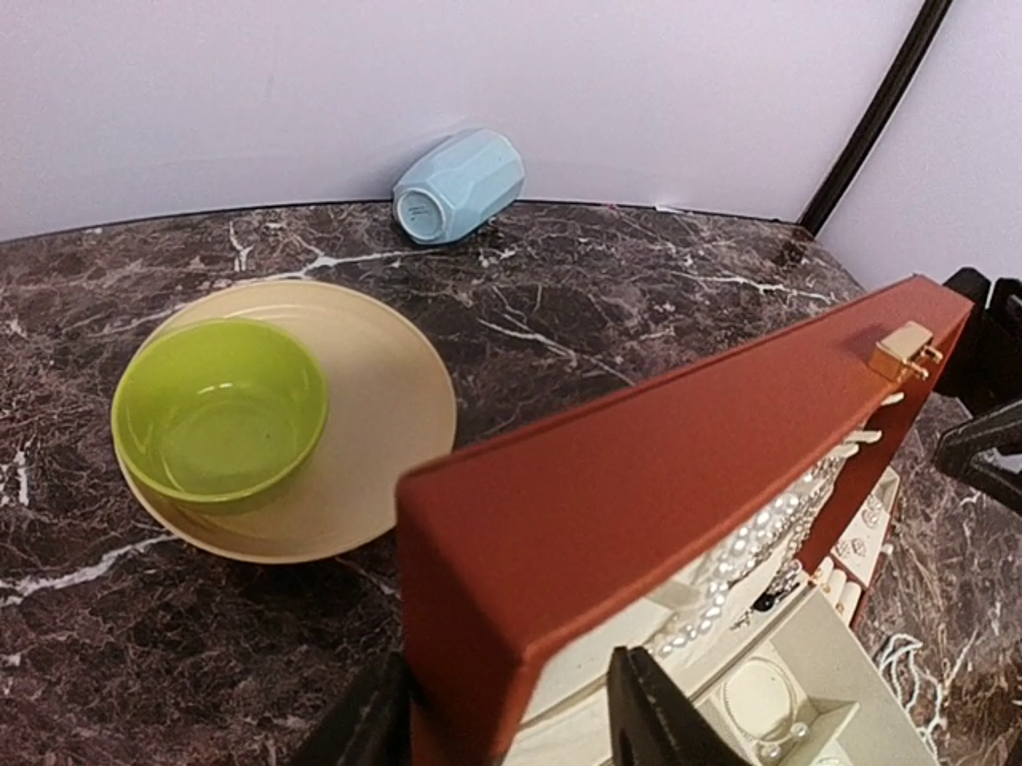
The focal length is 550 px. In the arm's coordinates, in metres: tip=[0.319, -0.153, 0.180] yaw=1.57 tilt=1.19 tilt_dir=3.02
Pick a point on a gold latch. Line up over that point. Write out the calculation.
Gold latch: at (899, 355)
Spot straight below the gripper: (510, 675)
Offset right in the image ≈ 0.074 m
Offset up in the image ≈ 0.049 m
Image right, in the arm's axes = (cos(yaw), sin(yaw)) = (cos(1.57), sin(1.57)) = (0.001, 1.000)
Image up, in the arm's axes = (-sin(yaw), cos(yaw)) = (-1.000, 0.001)
Move = offset right · image right + offset up · image up = 0.074 · (0.001, 1.000) + 0.049 · (-1.000, 0.001) = (-0.049, 0.074) m
New position = tip + move = (0.319, -0.153) + (-0.049, 0.074) = (0.270, -0.079) m
Distance to move = √((-0.049)² + 0.074²) = 0.089 m
Lined up to begin with (within 0.02 m)? 0.089 ≥ 0.02, so no
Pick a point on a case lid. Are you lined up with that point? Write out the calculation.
Case lid: at (537, 530)
Spot straight below the gripper: (510, 675)
Offset right in the image ≈ -0.011 m (measured parallel to the ground, though from here the point appears right of the landing spot)
Offset up in the image ≈ 0.006 m
Image right, in the arm's axes = (cos(yaw), sin(yaw)) = (cos(1.57), sin(1.57)) = (0.001, 1.000)
Image up, in the arm's axes = (-sin(yaw), cos(yaw)) = (-1.000, 0.001)
Move = offset right · image right + offset up · image up = -0.011 · (0.001, 1.000) + 0.006 · (-1.000, 0.001) = (-0.006, -0.011) m
New position = tip + move = (0.319, -0.153) + (-0.006, -0.011) = (0.313, -0.164) m
Distance to move = √((-0.006)² + (-0.011)²) = 0.013 m
Lined up (within 0.02 m)? 0.013 < 0.02, so yes
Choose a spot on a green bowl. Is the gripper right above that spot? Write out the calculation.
Green bowl: at (217, 415)
Spot straight below the gripper: (510, 675)
Offset right in the image ≈ -0.124 m
Offset up in the image ≈ 0.156 m
Image right, in the arm's axes = (cos(yaw), sin(yaw)) = (cos(1.57), sin(1.57)) = (0.001, 1.000)
Image up, in the arm's axes = (-sin(yaw), cos(yaw)) = (-1.000, 0.001)
Move = offset right · image right + offset up · image up = -0.124 · (0.001, 1.000) + 0.156 · (-1.000, 0.001) = (-0.156, -0.124) m
New position = tip + move = (0.319, -0.153) + (-0.156, -0.124) = (0.163, -0.277) m
Distance to move = √((-0.156)² + (-0.124)²) = 0.199 m
Lined up (within 0.02 m)? 0.199 ≥ 0.02, so no
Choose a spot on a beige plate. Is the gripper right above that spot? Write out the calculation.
Beige plate: at (392, 391)
Spot straight below the gripper: (510, 675)
Offset right in the image ≈ -0.028 m
Offset up in the image ≈ 0.202 m
Image right, in the arm's axes = (cos(yaw), sin(yaw)) = (cos(1.57), sin(1.57)) = (0.001, 1.000)
Image up, in the arm's axes = (-sin(yaw), cos(yaw)) = (-1.000, 0.001)
Move = offset right · image right + offset up · image up = -0.028 · (0.001, 1.000) + 0.202 · (-1.000, 0.001) = (-0.202, -0.028) m
New position = tip + move = (0.319, -0.153) + (-0.202, -0.028) = (0.117, -0.181) m
Distance to move = √((-0.202)² + (-0.028)²) = 0.204 m
Lined up (within 0.02 m)? 0.204 ≥ 0.02, so no
